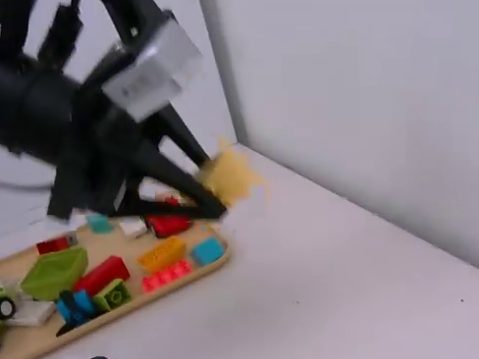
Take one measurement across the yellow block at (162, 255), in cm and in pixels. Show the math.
Physical size ≈ 6.2 cm
Endpoints: (144, 268), (184, 241)
Size in the image = √((184 − 144)² + (268 − 241)²) = 48 px
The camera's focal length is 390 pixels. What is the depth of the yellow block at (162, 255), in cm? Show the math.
Distance = focal length × physical size ÷ size in the image = 390 × 6.2 ÷ 48 = 50.4 cm
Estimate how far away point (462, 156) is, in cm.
41.7
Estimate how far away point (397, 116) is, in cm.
47.2
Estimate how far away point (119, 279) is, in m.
0.47
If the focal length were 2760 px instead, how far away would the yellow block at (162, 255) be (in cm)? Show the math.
Distance = focal length × physical size ÷ size in the image = 2760 × 6.2 ÷ 48 = 356.5 cm
